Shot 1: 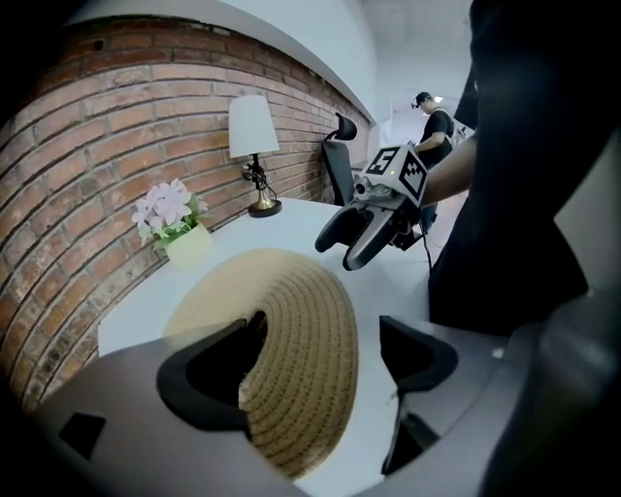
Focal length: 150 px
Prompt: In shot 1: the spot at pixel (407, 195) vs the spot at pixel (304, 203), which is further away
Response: The spot at pixel (304, 203)

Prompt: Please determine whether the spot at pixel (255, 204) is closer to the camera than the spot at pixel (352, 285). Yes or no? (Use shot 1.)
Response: No

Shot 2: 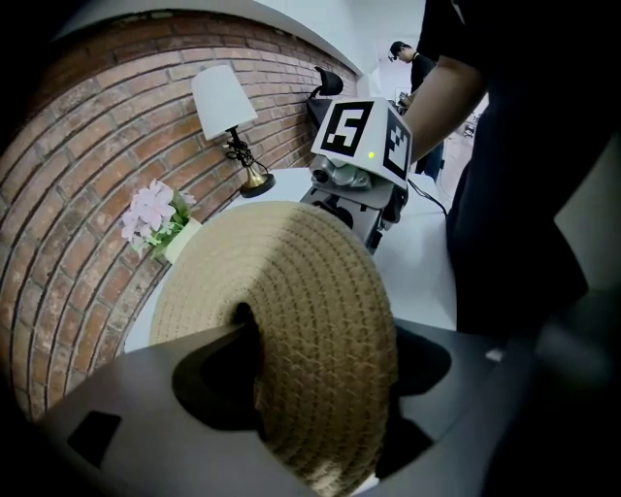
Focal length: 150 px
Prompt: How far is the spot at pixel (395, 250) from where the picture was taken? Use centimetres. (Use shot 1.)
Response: 33.6 centimeters

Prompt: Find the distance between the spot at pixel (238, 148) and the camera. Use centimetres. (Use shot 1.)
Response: 35.2 centimeters

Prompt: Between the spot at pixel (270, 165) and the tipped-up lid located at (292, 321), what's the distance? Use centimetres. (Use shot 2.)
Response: 70.9 centimeters

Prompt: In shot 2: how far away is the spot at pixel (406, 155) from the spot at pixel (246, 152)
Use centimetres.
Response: 45.6 centimeters

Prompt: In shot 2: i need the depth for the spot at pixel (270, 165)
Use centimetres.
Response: 61.3 centimeters

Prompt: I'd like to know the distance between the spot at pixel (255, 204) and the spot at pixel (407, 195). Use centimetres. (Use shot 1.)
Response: 49.4 centimeters

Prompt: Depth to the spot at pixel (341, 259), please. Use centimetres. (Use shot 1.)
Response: 31.6 centimeters

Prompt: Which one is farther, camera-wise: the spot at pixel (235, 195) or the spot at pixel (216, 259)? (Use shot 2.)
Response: The spot at pixel (235, 195)

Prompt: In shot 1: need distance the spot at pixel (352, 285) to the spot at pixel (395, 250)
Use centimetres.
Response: 16.5 centimeters

